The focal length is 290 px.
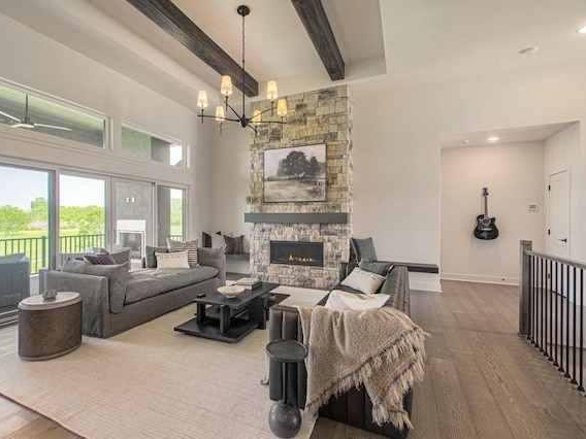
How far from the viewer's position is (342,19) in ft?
13.1

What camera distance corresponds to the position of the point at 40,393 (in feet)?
6.53

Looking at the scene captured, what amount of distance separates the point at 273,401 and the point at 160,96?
572cm

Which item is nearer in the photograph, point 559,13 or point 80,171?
point 559,13

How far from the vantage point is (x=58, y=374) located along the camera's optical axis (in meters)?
2.22

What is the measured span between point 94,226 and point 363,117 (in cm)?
516

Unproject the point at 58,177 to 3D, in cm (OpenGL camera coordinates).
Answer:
(-328, 58, -387)

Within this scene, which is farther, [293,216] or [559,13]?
[293,216]

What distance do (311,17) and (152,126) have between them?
11.5 ft

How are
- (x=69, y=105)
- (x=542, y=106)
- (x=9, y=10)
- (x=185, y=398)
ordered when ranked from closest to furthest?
1. (x=185, y=398)
2. (x=9, y=10)
3. (x=69, y=105)
4. (x=542, y=106)

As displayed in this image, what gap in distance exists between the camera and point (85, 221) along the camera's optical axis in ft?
14.2

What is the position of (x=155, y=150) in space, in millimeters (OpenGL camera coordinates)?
(-2754, 1365, -5621)

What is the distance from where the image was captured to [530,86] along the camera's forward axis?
477 cm

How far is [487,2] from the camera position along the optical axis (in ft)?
10.4

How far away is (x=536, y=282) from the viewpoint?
317 centimetres

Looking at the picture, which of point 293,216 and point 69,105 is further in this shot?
point 293,216

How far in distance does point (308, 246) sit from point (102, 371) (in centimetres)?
392

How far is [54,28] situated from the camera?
11.4ft

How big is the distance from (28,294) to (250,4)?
4.70 meters

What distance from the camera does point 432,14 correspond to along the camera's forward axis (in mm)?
3349

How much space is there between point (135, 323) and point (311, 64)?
192 inches

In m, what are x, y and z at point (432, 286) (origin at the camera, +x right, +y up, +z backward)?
(2.43, -1.18, -5.19)

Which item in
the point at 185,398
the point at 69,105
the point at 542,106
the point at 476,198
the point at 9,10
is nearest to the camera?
the point at 185,398
